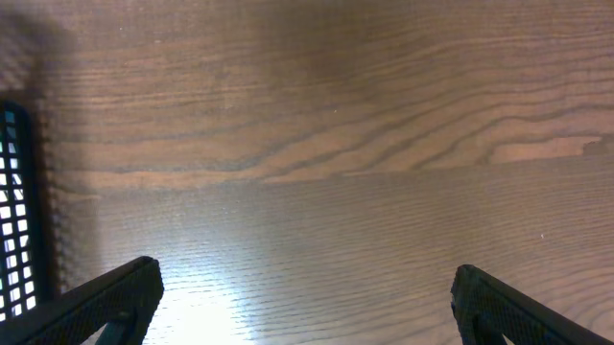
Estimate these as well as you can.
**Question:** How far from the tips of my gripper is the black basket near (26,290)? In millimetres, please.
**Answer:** Looks like 272 millimetres.

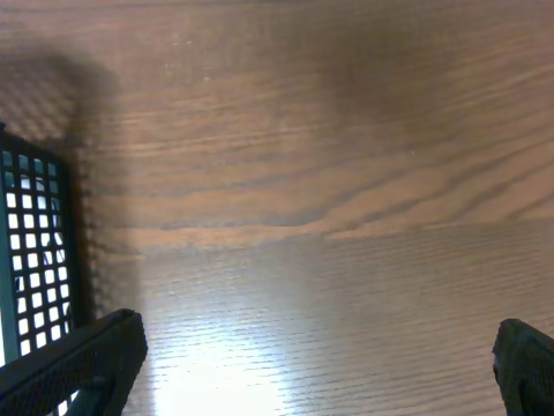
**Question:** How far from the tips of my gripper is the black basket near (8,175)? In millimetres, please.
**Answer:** Looks like 234 millimetres.

